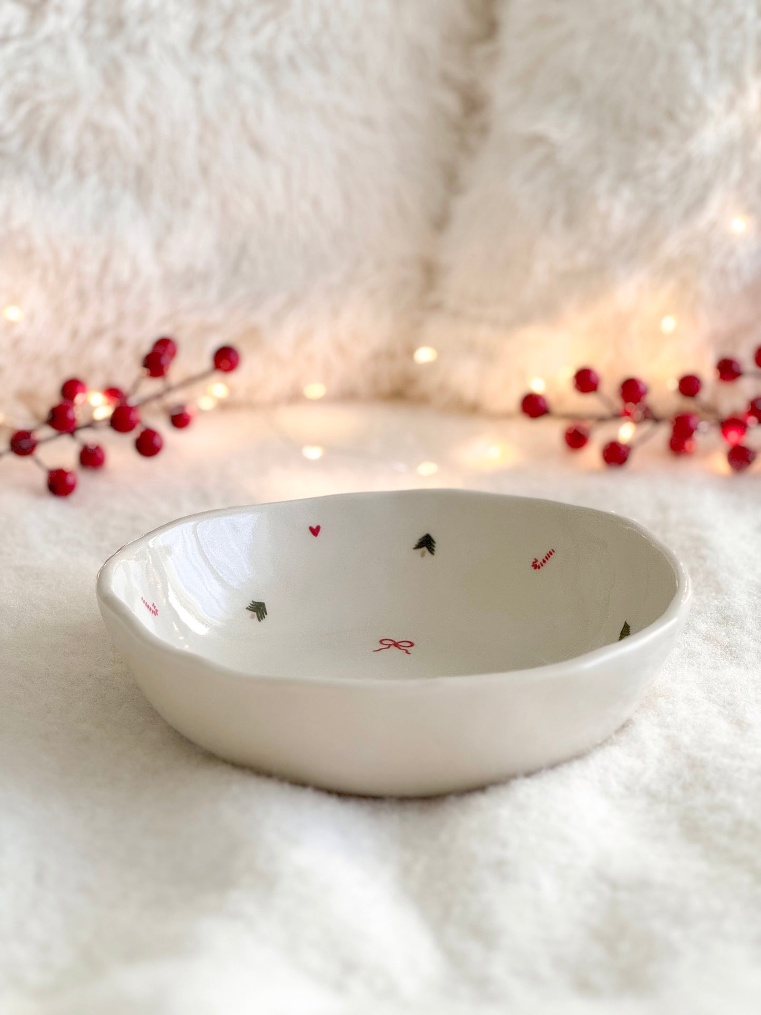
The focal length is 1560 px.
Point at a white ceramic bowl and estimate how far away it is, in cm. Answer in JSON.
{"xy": [394, 632], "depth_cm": 44.5}
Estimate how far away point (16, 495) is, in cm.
53.1
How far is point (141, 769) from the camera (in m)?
0.367
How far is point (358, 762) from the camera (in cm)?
34.3
